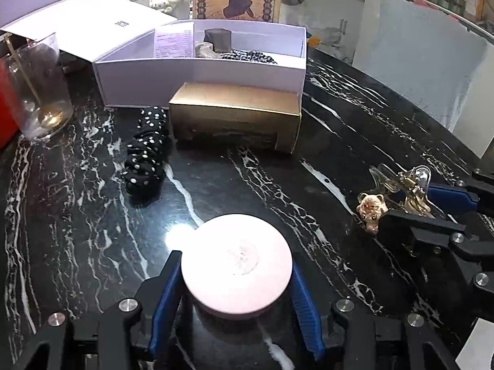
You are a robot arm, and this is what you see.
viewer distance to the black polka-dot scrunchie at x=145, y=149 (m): 0.165
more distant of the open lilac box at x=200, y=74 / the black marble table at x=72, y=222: open lilac box
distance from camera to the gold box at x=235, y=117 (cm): 17.9
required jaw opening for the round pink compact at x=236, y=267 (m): 0.048
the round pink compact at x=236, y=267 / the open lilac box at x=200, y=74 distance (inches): 6.9
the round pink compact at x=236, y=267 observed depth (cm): 10.2
